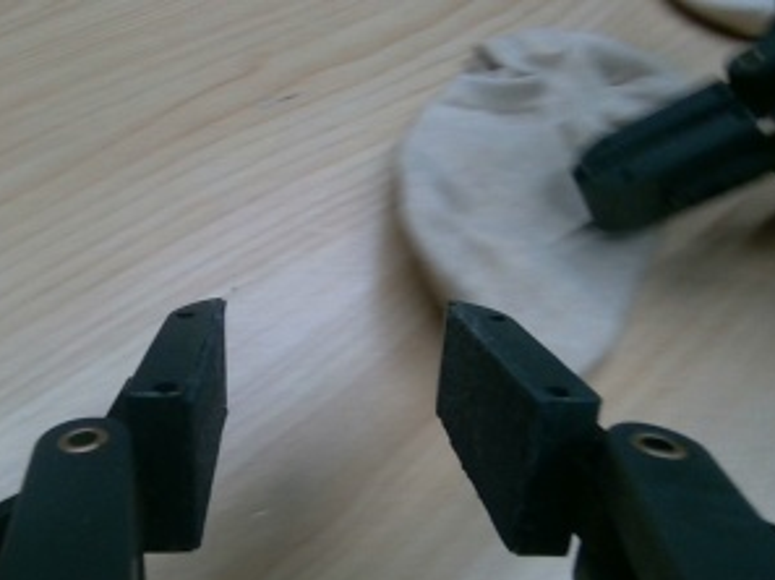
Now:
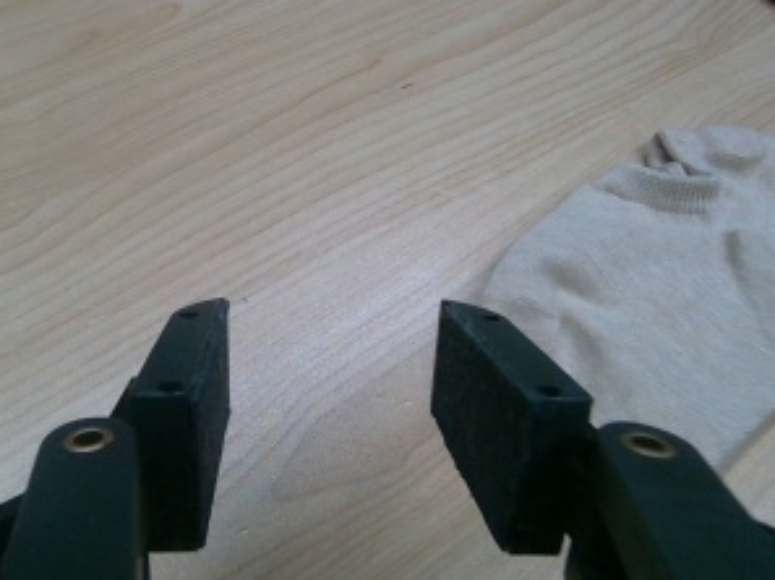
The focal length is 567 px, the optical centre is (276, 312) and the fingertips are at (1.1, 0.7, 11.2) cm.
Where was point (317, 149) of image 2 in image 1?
[179, 176]
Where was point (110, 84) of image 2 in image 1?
out of view
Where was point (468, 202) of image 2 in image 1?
[350, 242]
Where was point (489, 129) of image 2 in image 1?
[376, 153]
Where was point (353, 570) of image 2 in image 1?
out of view
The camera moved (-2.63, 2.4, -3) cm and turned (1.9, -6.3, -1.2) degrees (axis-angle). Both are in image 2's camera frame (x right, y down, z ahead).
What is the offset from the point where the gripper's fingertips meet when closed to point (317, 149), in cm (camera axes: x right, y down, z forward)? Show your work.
Same point in image 1: (179, 176)
Lens distortion: small
Corrected for the turn = (179, 176) rotated by (-1.9, 6.3, 1.2) degrees = (245, 196)
Shift in x = 245 - 317 = -72 px
Pixels from centre = 245 - 276 = -31 px
Depth = (focal length × move right - pixels from centre × move ahead) / shift = (567 × (-2.63) - (-31) × (-3)) / (-72) = (-1491.21 - 93) / (-72) = -1584.21 / (-72) = 22.0 cm
Right of the camera = (x - centre x) × depth / focal length = (317 - 276) × 22.0 / 567 = 1.6 cm
Down from the camera = (y - centre y) × depth / focal length = (149 - 312) × 22.0 / 567 = -6.3 cm
Offset = (right, down, depth) - fingertips = (1.6, -6.3, 22.0) - (1.1, 0.7, 11.2) = (0.5, -7.0, 10.8) cm
Between the fingers? no
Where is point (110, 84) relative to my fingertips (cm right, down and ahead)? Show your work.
Same point in image 1: out of view, so can't triangulate
Depth ≈ 23.7 cm
Right of the camera = (x - centre x) × depth / focal length = (110 - 276) × 23.7 / 567 = -6.9 cm
Down from the camera = (y - centre y) × depth / focal length = (84 - 312) × 23.7 / 567 = -9.5 cm
Offset = (right, down, depth) - fingertips = (-6.9, -9.5, 23.7) - (1.1, 0.7, 11.2) = (-8.0, -10.2, 12.5) cm
Between the fingers? no
